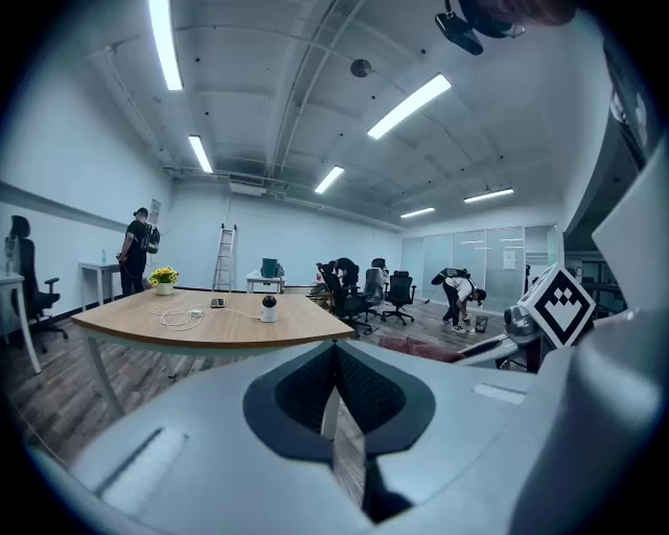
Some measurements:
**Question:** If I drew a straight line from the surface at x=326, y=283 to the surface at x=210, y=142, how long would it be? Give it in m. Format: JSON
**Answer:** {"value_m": 3.82}

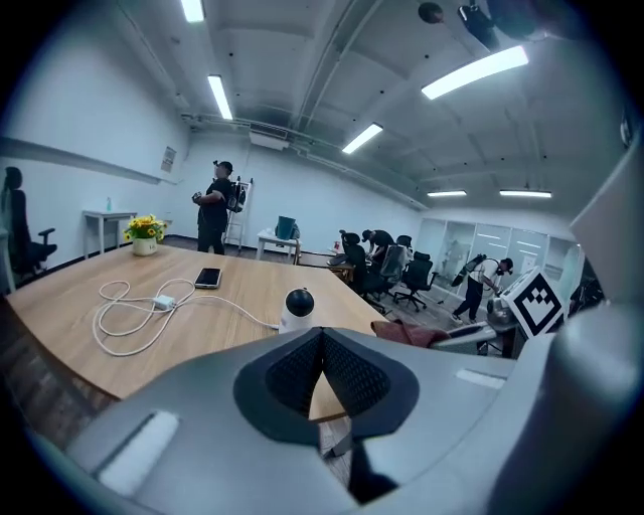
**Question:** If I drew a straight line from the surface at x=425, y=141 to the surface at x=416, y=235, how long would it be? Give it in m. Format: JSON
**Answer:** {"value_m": 3.72}

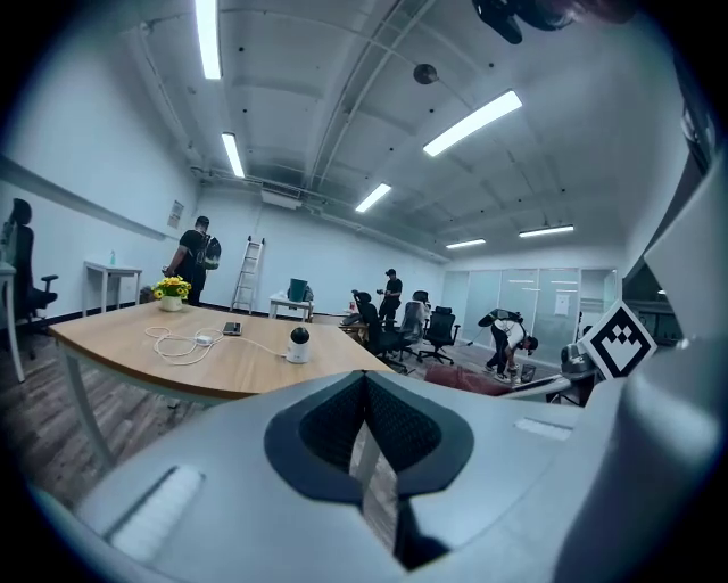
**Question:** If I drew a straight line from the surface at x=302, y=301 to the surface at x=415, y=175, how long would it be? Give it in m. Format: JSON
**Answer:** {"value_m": 3.52}

